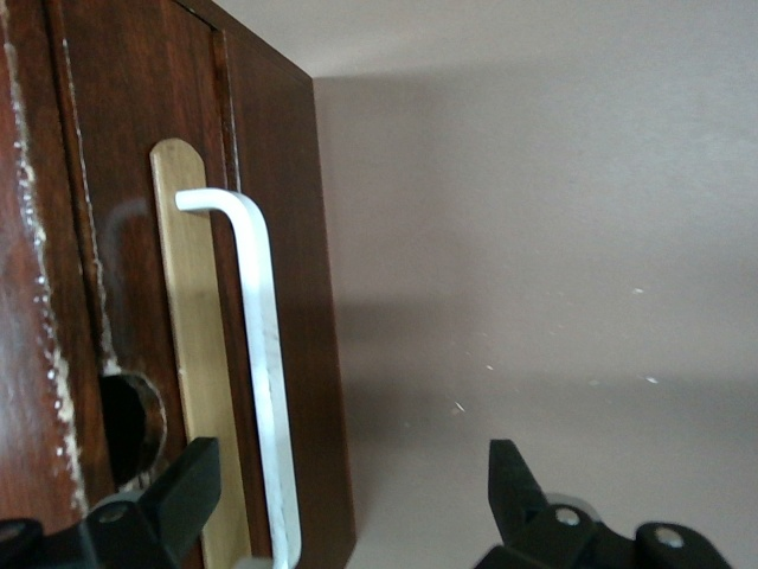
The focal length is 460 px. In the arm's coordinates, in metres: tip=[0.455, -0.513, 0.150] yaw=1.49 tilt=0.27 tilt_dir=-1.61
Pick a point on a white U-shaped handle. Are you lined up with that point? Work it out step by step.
White U-shaped handle: at (262, 355)
Spot straight below the gripper: (429, 357)
Gap right in the picture ≈ -0.038 m
Gap up in the picture ≈ 0.037 m
Picture right, in the arm's axes = (cos(yaw), sin(yaw)) = (cos(1.49), sin(1.49)) = (0.081, 0.997)
Picture up, in the arm's axes = (-sin(yaw), cos(yaw)) = (-0.997, 0.081)
Move = gap right · picture right + gap up · picture up = -0.038 · (0.081, 0.997) + 0.037 · (-0.997, 0.081) = (-0.040, -0.035) m
Target = tip + move = (0.455, -0.513) + (-0.040, -0.035) = (0.415, -0.548) m
Distance to move = √((-0.040)² + (-0.035)²) = 0.053 m
Lined up (within 0.02 m)? 0.053 ≥ 0.02, so no
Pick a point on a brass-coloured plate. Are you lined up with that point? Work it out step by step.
Brass-coloured plate: at (194, 355)
Spot straight below the gripper: (429, 357)
Gap right in the picture ≈ -0.065 m
Gap up in the picture ≈ 0.036 m
Picture right, in the arm's axes = (cos(yaw), sin(yaw)) = (cos(1.49), sin(1.49)) = (0.081, 0.997)
Picture up, in the arm's axes = (-sin(yaw), cos(yaw)) = (-0.997, 0.081)
Move = gap right · picture right + gap up · picture up = -0.065 · (0.081, 0.997) + 0.036 · (-0.997, 0.081) = (-0.041, -0.062) m
Target = tip + move = (0.455, -0.513) + (-0.041, -0.062) = (0.414, -0.575) m
Distance to move = √((-0.041)² + (-0.062)²) = 0.074 m
Lined up (within 0.02 m)? 0.074 ≥ 0.02, so no
